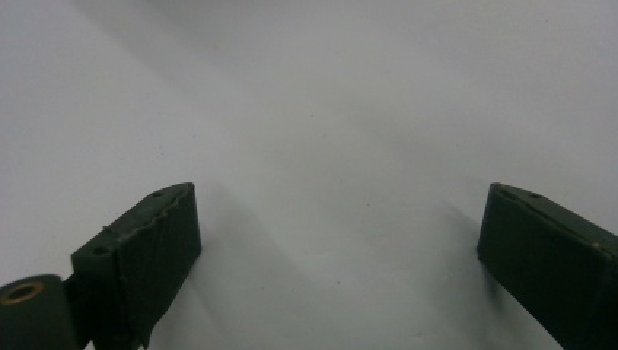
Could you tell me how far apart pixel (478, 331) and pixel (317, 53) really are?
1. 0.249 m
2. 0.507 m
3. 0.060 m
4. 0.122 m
4
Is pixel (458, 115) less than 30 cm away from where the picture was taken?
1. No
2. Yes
2
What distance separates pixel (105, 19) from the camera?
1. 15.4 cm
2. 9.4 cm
1
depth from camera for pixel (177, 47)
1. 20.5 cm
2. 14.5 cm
2
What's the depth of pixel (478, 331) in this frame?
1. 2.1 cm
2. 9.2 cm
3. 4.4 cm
2
